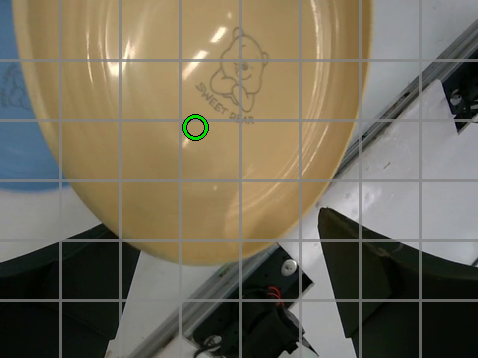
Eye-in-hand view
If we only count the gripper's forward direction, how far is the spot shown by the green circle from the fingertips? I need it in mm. 34 mm.
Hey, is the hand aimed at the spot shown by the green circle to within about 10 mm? No.
